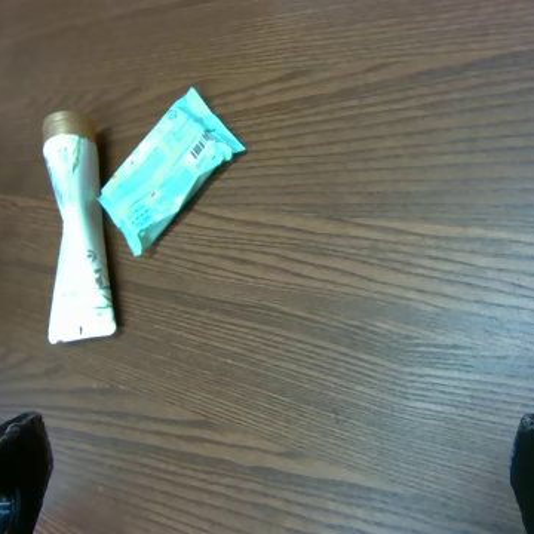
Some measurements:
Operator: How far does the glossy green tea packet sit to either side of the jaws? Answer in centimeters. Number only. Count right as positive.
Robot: -7.5
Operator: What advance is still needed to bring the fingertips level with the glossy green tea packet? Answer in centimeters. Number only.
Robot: 33.4
